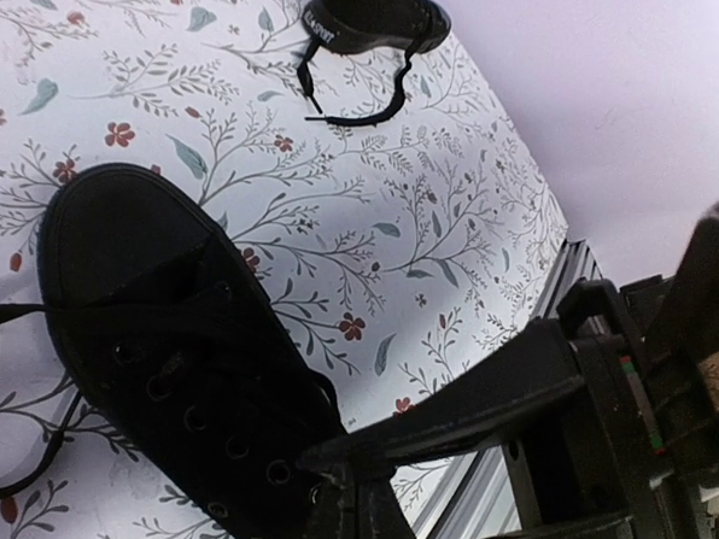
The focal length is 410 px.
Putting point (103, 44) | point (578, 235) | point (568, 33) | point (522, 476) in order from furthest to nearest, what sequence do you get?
point (578, 235) → point (568, 33) → point (103, 44) → point (522, 476)

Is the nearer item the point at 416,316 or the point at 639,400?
the point at 639,400

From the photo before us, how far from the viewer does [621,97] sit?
1.589ft

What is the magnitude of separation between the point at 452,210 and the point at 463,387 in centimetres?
27.4

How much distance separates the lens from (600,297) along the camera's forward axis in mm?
114

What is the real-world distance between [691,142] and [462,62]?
1.207ft

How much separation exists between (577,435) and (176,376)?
0.403 ft

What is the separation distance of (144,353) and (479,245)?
0.311 metres

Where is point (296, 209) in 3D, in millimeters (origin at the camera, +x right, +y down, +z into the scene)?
(-38, -36, 241)

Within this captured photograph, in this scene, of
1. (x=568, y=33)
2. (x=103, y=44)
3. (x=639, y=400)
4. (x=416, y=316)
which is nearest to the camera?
(x=639, y=400)

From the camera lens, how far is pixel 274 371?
0.155m

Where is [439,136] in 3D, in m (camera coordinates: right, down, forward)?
(0.080, -0.132, 0.389)

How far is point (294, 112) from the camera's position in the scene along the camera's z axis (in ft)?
0.877

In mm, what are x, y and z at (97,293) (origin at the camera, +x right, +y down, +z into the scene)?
(-86, 8, 116)

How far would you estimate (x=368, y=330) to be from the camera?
9.74 inches

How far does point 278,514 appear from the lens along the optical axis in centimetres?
12.3

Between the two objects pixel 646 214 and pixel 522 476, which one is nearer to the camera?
pixel 522 476

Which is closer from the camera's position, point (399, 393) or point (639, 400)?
point (639, 400)

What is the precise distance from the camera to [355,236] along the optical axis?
0.871 feet

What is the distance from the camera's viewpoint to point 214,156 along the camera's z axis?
0.702 feet

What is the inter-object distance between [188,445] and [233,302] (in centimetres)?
5.8

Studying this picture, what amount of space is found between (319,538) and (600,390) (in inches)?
3.08

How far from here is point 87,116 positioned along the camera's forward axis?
16.8cm
